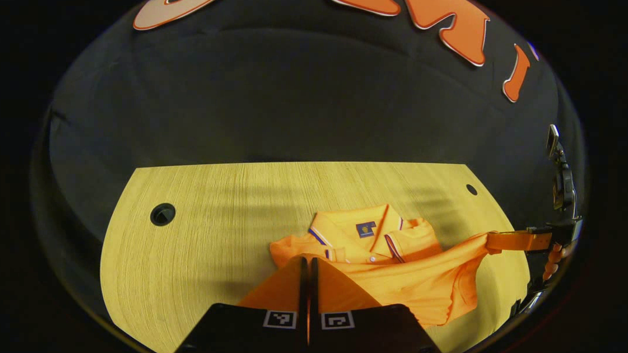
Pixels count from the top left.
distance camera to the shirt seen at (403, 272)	0.231 m
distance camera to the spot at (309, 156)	0.433 m
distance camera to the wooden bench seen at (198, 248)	0.238 m
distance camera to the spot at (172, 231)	0.245 m
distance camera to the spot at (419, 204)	0.402 m
